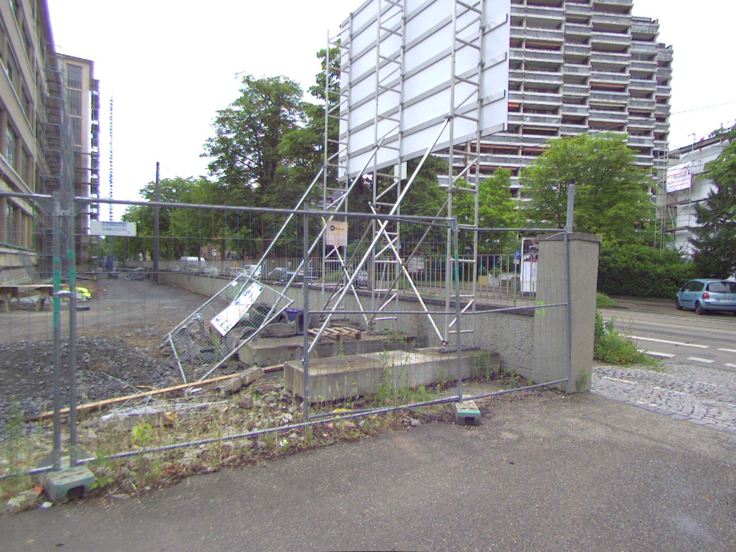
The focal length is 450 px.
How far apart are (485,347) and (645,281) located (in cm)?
2697

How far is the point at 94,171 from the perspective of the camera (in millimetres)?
70379

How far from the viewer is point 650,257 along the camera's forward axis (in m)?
30.9

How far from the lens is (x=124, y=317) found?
13.2 m

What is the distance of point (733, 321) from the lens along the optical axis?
1570 centimetres

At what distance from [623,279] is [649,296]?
2.34 metres

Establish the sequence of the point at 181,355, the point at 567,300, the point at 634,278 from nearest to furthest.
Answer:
1. the point at 567,300
2. the point at 181,355
3. the point at 634,278

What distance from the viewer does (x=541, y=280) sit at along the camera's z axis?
19.3 ft

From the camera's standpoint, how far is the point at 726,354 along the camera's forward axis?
31.2 ft

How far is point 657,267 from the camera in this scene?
28044 millimetres

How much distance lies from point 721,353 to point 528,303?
7.22 metres

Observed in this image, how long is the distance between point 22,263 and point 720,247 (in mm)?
40400

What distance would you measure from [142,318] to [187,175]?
4570cm

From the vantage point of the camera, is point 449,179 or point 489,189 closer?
point 449,179

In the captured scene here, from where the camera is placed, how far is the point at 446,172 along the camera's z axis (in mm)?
6387

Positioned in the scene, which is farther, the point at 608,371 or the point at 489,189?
the point at 489,189

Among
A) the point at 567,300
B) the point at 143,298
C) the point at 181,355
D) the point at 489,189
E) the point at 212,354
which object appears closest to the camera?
the point at 567,300

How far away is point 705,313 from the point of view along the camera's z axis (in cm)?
1933

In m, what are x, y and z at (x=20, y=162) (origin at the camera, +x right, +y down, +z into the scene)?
(-23.49, -7.38, 31.16)

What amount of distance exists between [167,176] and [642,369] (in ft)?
184

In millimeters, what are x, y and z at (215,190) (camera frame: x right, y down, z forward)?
(-9329, -5040, 27881)

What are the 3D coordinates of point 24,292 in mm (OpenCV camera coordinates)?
(-14340, 680, 19178)

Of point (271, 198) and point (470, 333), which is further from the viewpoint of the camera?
point (271, 198)
